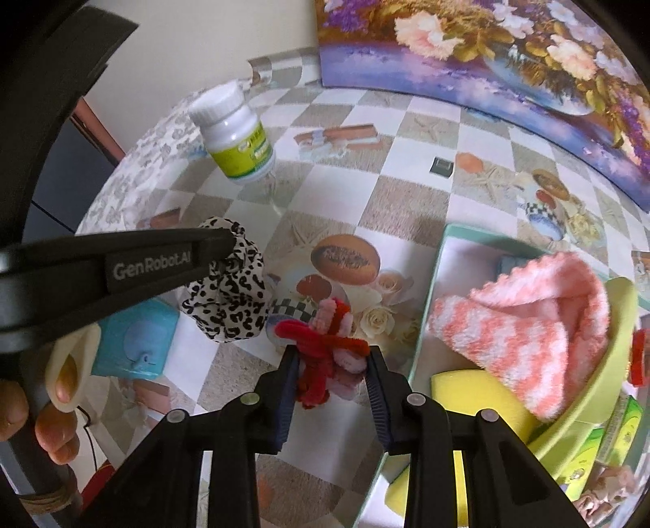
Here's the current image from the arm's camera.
Figure out whether the yellow sponge located at (471, 390) or the green box located at (467, 261) is nearer the camera.
=> The yellow sponge
Determine whether the surface at (334, 125) or the pink striped sock located at (528, 309) is closer to the camera.
=> The pink striped sock located at (528, 309)
What's the camera's distance to the surface at (177, 331), in metres?
=> 0.193 m
Which of the surface at (349, 469) or the surface at (535, 299) is the shorter distance from the camera?
=> The surface at (535, 299)
Estimate the camera's range to the surface at (224, 213). I need it in metres.
=> 0.228 m
Give me the range from the camera to the surface at (165, 132). I need it in metres.
=> 0.370 m
